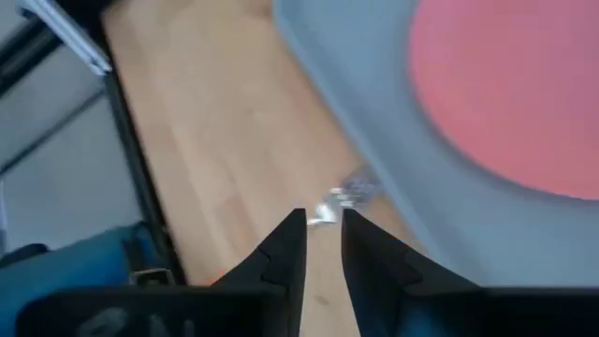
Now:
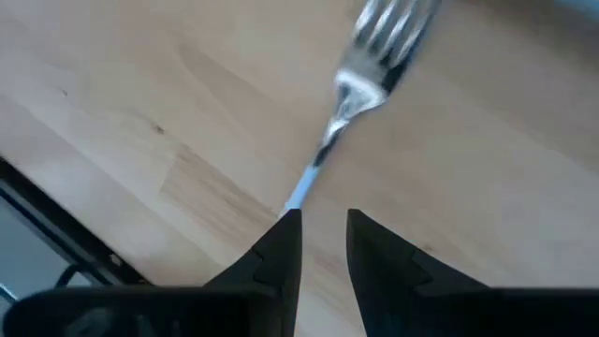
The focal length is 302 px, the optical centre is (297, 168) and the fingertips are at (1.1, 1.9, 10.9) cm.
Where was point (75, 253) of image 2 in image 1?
[148, 211]
